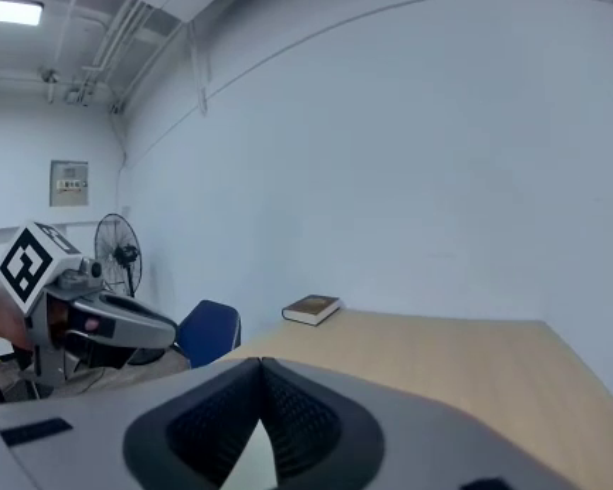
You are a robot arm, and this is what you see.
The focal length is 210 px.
book pixel: (313, 310)
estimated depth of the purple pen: No purple pen in this image
